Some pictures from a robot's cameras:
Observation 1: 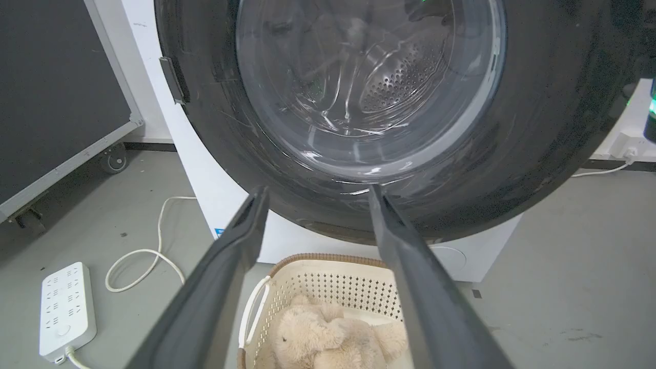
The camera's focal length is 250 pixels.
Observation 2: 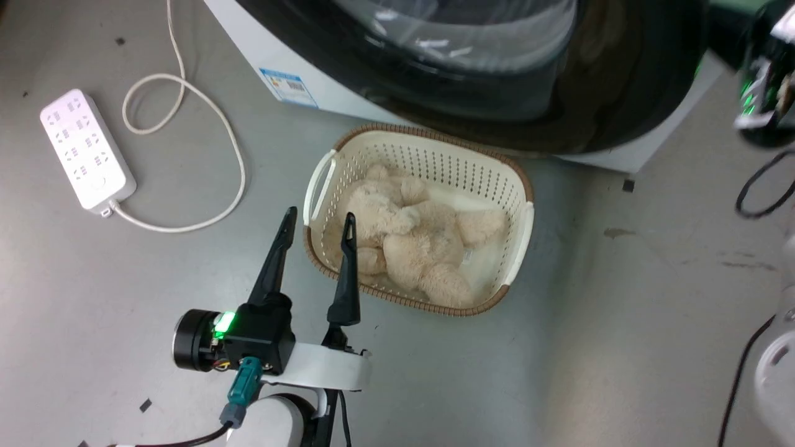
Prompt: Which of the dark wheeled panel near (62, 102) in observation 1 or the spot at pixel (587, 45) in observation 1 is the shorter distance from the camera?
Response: spot at pixel (587, 45) in observation 1

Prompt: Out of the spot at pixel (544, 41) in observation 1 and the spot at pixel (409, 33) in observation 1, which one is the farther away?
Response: spot at pixel (409, 33) in observation 1

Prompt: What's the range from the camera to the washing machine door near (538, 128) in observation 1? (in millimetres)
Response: 280

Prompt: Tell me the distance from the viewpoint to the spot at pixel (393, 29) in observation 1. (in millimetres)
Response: 319

